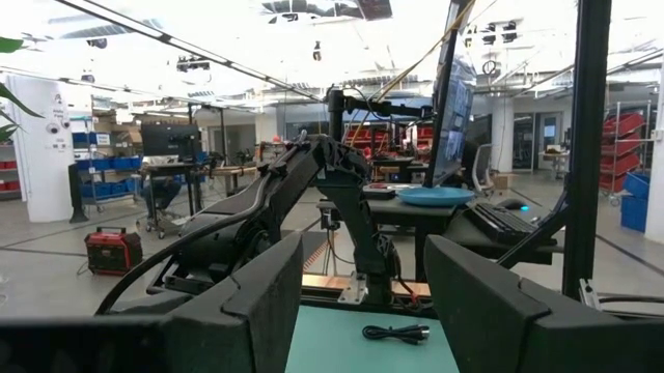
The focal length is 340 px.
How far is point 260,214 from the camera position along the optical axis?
12.63 inches

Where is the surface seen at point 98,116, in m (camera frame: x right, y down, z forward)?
(-3.875, -1.195, 5.445)

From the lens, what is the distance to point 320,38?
516.3 cm

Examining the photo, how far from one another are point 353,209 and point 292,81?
547.4 centimetres

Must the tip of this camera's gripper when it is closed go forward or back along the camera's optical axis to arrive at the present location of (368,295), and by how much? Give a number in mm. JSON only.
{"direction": "forward", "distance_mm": 658}

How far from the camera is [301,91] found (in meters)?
5.643

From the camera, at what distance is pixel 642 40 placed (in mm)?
4434

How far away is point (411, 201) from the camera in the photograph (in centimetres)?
110.0

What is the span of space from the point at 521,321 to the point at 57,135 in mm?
6642

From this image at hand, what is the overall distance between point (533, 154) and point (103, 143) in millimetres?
6857

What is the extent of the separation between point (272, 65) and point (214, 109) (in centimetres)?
123.8

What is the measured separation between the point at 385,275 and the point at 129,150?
5984 millimetres

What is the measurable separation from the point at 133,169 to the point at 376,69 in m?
4.278

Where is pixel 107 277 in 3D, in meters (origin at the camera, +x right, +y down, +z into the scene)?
(-2.319, 0.893, 3.393)

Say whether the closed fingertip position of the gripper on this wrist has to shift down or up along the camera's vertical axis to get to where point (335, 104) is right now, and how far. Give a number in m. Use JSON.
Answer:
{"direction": "up", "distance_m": 0.282}

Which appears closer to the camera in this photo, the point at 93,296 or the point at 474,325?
the point at 474,325

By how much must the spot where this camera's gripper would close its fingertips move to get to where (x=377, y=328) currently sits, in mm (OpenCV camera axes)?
(77, 271, 587)

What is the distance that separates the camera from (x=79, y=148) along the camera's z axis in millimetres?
5269

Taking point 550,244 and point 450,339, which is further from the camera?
point 550,244

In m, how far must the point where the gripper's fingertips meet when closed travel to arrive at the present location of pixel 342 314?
0.726

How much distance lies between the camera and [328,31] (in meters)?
5.091

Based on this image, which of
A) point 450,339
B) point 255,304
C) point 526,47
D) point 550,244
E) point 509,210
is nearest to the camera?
point 255,304

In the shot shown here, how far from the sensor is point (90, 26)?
4.269 meters

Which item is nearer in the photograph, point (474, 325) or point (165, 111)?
point (474, 325)

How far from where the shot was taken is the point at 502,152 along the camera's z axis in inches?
211.13

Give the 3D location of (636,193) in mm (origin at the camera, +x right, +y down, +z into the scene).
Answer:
(3360, 41, 3710)

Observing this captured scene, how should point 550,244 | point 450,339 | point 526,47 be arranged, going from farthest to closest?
1. point 526,47
2. point 550,244
3. point 450,339
